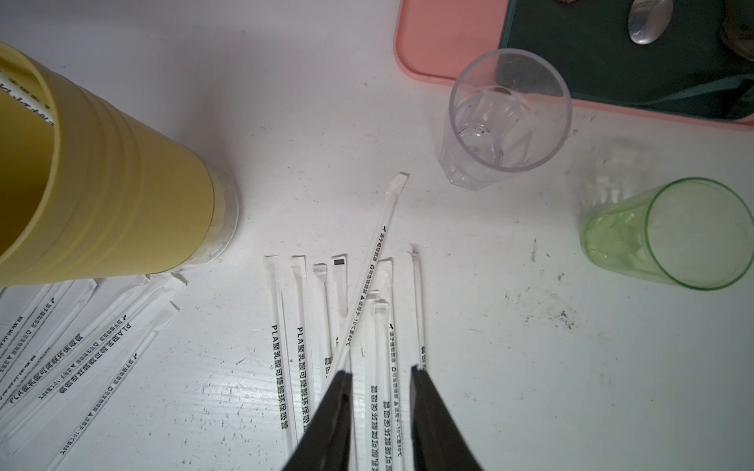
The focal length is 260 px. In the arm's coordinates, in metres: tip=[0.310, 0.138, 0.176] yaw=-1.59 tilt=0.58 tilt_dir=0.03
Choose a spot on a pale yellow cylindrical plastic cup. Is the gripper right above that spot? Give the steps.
Pale yellow cylindrical plastic cup: pixel (114, 201)
Where the gripper would land: (384, 308)
Error right in the picture ≈ -0.147 m
Error up in the picture ≈ 0.070 m
Picture right, in the arm's axes = (cos(yaw), sin(yaw)) = (cos(-1.59), sin(-1.59)) = (-0.019, -1.000)
Picture up, in the arm's axes = (-sin(yaw), cos(yaw)) = (1.000, -0.019)
Move = error right × picture right + error up × picture up = -0.147 × (-0.019, -1.000) + 0.070 × (1.000, -0.019) = (0.073, 0.146) m
Goal = tip + move = (0.310, 0.138) + (0.073, 0.146) = (0.383, 0.284) m
Distance to move = √(0.073² + 0.146²) = 0.163 m
Lined up (within 0.02 m)? 0.163 ≥ 0.02, so no
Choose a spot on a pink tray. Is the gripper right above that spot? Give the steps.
Pink tray: pixel (446, 31)
Where the gripper would land: (384, 308)
Error right in the picture ≈ 0.064 m
Error up in the picture ≈ 0.272 m
Picture right, in the arm's axes = (cos(yaw), sin(yaw)) = (cos(-1.59), sin(-1.59)) = (-0.019, -1.000)
Picture up, in the arm's axes = (-sin(yaw), cos(yaw)) = (1.000, -0.019)
Move = error right × picture right + error up × picture up = 0.064 × (-0.019, -1.000) + 0.272 × (1.000, -0.019) = (0.271, -0.069) m
Goal = tip + move = (0.310, 0.138) + (0.271, -0.069) = (0.581, 0.069) m
Distance to move = √(0.271² + (-0.069)²) = 0.280 m
Lined up (within 0.02 m)? 0.280 ≥ 0.02, so no
